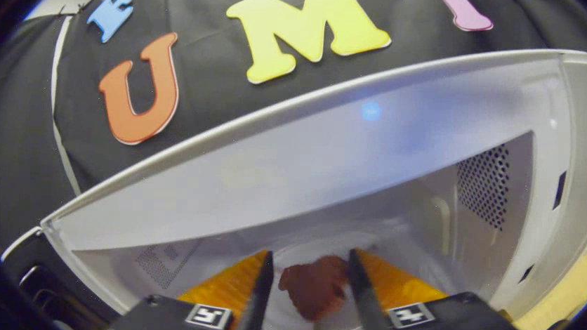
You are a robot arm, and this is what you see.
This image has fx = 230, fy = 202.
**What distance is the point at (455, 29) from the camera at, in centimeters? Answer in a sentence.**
The distance from the camera to the point at (455, 29) is 36.8 centimeters.

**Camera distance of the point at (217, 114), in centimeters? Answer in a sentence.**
The z-distance from the camera to the point at (217, 114) is 48.1 centimeters.

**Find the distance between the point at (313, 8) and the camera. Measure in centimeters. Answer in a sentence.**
From where the picture was taken, the point at (313, 8) is about 41.0 centimeters away.

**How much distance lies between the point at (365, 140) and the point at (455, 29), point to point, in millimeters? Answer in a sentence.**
The 3D distance between the point at (365, 140) and the point at (455, 29) comes to 635 millimeters.

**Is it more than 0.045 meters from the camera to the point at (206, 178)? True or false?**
True.

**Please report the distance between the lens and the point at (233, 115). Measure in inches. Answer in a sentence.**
The point at (233, 115) sits 18.9 inches from the camera.

